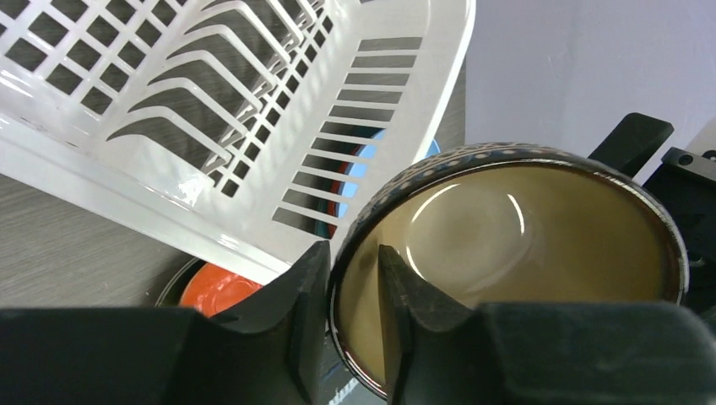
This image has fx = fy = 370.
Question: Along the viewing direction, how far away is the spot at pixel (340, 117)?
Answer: 14.2 inches

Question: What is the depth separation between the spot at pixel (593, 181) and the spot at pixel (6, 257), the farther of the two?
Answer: 3.9 inches

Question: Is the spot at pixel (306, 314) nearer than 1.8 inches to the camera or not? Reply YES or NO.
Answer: NO

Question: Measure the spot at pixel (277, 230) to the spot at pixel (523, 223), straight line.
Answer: 8.7 inches

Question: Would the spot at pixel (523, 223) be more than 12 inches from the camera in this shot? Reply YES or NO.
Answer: NO

